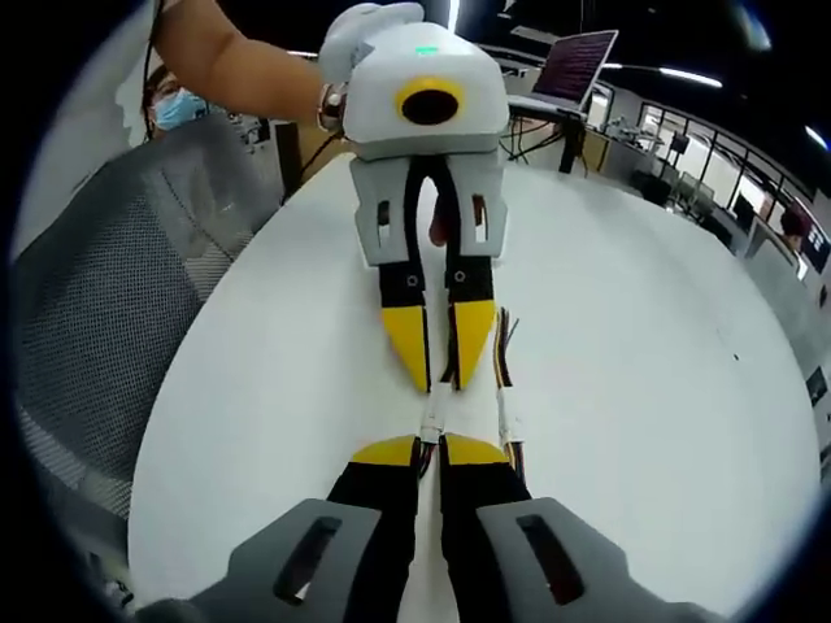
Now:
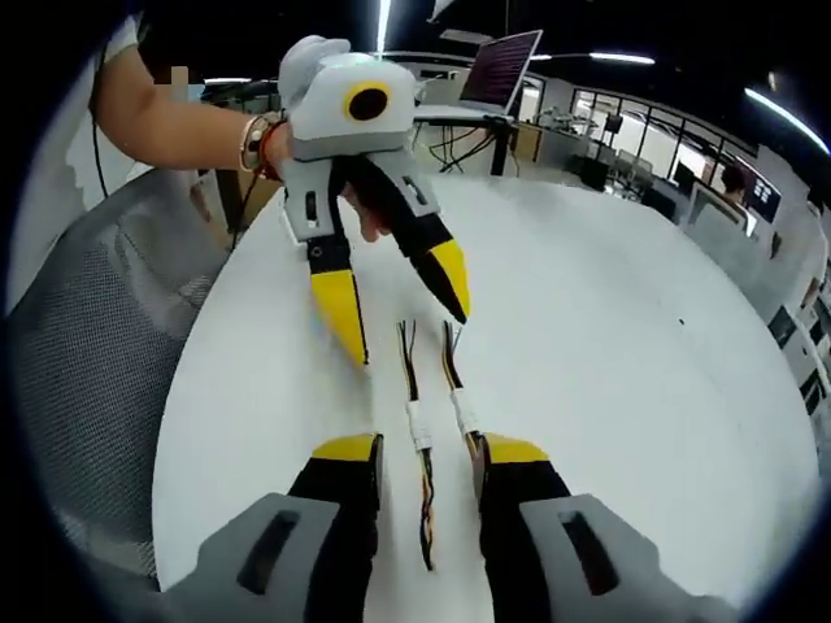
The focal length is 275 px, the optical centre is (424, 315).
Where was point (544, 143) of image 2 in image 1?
[610, 153]
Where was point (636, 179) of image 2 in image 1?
[697, 205]
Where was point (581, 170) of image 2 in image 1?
[643, 187]
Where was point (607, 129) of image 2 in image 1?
[672, 148]
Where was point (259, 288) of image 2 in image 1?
[303, 248]
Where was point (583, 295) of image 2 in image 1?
[646, 309]
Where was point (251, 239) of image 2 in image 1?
[303, 200]
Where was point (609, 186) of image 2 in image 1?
[670, 207]
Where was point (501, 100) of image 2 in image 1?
[575, 96]
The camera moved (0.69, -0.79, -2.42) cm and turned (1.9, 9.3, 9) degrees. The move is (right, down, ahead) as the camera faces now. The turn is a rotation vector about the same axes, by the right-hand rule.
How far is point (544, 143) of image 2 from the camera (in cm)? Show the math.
Match in image 1: (610, 153)
Lens distortion: too large to triangulate
Estimated depth ≈ 340.2 cm
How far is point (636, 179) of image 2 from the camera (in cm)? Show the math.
Match in image 1: (697, 205)
Lens distortion: too large to triangulate
Estimated depth ≈ 321.7 cm
